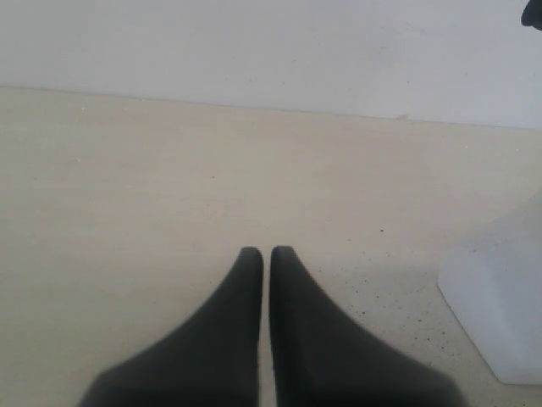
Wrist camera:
Distance of the pale table at <127, 211> from the lens?
A. 81 cm B. 155 cm C. 22 cm D. 43 cm
D. 43 cm
What's the z-distance of the white wall at <254, 42> from the camera?
A. 15 cm B. 30 cm C. 63 cm
C. 63 cm
Tell me how far into the scene pixel <357, 211> sits, measured from the camera.
A. 48 cm B. 81 cm C. 28 cm
A. 48 cm
Guess how far pixel <422, 184> is from the lens.
A. 31 cm B. 55 cm
B. 55 cm
